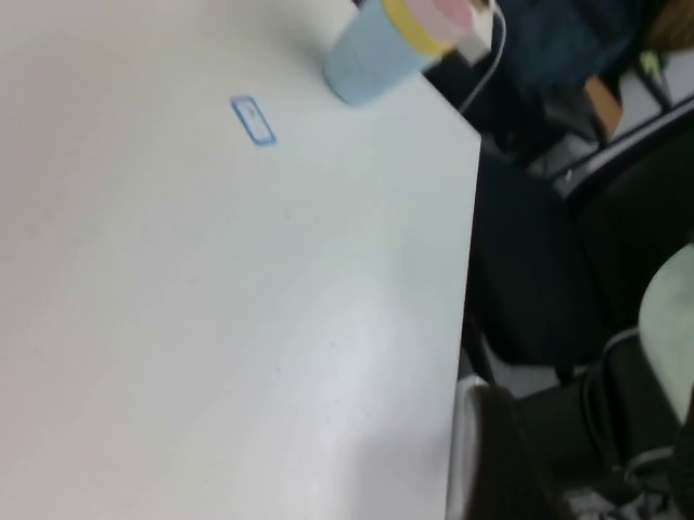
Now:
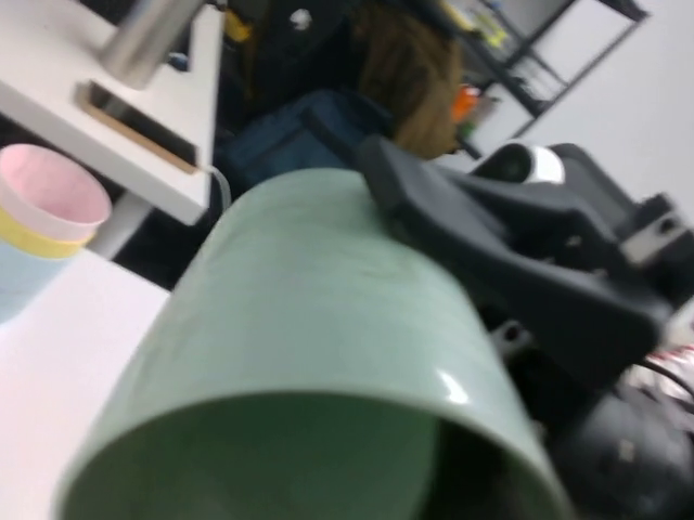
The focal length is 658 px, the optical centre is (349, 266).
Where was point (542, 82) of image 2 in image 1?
out of view
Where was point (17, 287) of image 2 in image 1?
[386, 75]
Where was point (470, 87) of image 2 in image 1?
out of view
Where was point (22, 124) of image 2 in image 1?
out of view
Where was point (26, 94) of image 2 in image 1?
out of view
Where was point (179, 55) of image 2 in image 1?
out of view
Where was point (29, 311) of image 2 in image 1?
[369, 102]
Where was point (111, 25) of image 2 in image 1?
out of view
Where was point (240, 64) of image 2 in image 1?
out of view
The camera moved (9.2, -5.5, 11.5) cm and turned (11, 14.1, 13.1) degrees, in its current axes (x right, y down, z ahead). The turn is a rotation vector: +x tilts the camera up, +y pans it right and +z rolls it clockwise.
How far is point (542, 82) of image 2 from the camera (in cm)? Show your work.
Same point in image 1: out of view, so can't triangulate
Estimated depth ~ 273.9 cm
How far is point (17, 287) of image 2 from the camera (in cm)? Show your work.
Same point in image 1: (386, 75)
Lens distortion: small
With the camera's turn undone = (386, 75) rotated by (-11, -14.1, -13.1) degrees = (195, 218)
Disparity in x = 195 - 17 = 178 px
Pixels from centre = 195 - 349 = -154 px
Depth = (focal length * move right - pixels from centre * move ahead) / disparity = (658 * 9.2 - (-154) * 11.5) / 178 = (6053.6 - (-1771)) / 178 = 7824.6 / 178 = 44.0 cm
